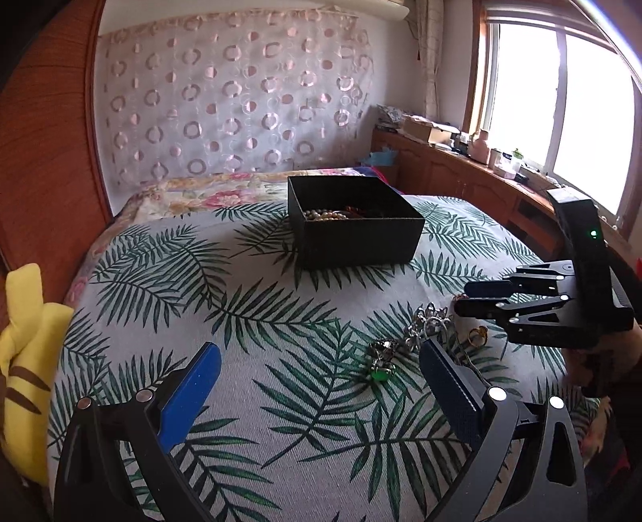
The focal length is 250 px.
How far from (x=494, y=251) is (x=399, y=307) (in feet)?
0.77

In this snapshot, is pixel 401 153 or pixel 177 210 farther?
pixel 401 153

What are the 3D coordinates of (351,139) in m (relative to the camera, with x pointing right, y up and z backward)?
(0.279, 1.215, -1.990)

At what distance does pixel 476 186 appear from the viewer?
1.21m

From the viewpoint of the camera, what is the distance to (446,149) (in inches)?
56.79

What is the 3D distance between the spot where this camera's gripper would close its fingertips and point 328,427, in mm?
61

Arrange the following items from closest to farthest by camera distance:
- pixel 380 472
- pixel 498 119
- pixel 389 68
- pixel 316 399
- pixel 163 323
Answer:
pixel 380 472
pixel 316 399
pixel 163 323
pixel 498 119
pixel 389 68

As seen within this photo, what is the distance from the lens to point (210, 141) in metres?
1.63

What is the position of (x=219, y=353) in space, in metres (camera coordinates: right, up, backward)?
(-0.049, -0.038, -0.107)

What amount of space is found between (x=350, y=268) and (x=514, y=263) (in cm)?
27.4

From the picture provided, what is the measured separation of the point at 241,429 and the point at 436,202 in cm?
47.6

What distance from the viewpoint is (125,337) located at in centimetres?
16.0

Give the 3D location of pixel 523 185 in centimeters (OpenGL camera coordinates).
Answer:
(128.6, 55.7, -108.9)

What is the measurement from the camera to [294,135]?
1850 mm

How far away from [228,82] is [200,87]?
22.3 centimetres

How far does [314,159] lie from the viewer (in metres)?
2.03

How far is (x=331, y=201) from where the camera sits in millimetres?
330

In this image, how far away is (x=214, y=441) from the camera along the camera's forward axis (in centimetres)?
11.6

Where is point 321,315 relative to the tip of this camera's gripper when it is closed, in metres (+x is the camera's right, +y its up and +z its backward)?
(0.001, 0.000, -0.074)

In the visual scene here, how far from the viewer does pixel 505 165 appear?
1112 millimetres

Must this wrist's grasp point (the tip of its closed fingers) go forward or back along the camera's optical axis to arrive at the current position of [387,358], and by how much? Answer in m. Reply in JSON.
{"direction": "forward", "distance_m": 0.043}

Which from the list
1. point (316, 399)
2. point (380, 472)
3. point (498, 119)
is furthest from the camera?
point (498, 119)

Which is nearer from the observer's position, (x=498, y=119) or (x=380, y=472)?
(x=380, y=472)

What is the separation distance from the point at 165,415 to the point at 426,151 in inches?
75.37

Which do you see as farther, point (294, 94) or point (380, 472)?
point (294, 94)

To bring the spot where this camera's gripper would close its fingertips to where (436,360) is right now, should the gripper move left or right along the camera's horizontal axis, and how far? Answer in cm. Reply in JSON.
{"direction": "right", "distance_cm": 4.9}

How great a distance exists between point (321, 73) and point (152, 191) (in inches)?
62.49
